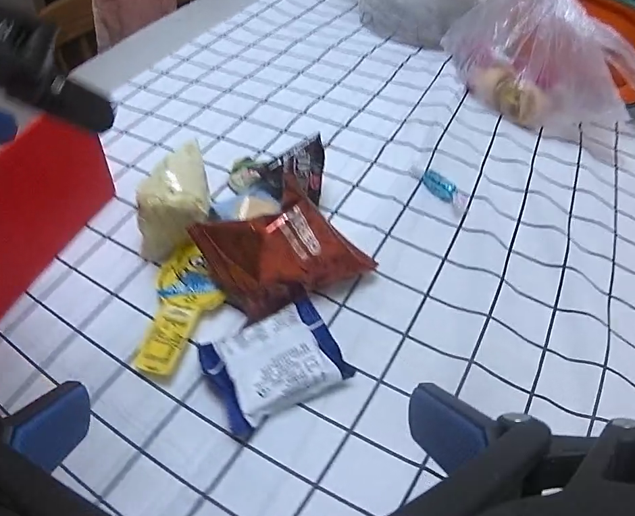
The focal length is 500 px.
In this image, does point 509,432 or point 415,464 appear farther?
point 415,464

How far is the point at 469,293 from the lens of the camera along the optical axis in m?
0.35

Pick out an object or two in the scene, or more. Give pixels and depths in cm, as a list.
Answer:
- dark pack (302,162): 37.9 cm
- blue-white pack (276,361): 29.0 cm
- yellow strip pack (178,314): 31.7 cm
- copper-red foil pack (276,253): 30.8 cm
- blue wrapped candy (441,186): 41.6 cm
- red box (5,229): 30.0 cm

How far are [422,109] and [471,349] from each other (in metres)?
0.28

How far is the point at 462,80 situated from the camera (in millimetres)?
545

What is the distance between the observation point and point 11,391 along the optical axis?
28.0 cm

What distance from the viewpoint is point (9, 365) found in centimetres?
29.2

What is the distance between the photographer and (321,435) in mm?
277

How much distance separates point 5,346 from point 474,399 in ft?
1.04

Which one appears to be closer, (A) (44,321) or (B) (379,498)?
(B) (379,498)

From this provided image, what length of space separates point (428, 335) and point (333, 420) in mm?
88

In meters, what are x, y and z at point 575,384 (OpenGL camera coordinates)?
(0.175, -0.082, -0.297)

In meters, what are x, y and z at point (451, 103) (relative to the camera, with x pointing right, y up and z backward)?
(0.147, 0.164, -0.510)

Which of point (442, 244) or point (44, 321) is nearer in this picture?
point (44, 321)

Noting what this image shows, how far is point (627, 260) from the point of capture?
0.38 metres

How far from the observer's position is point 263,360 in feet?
0.95

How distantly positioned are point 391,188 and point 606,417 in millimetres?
250

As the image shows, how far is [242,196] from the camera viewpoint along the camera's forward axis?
382 mm
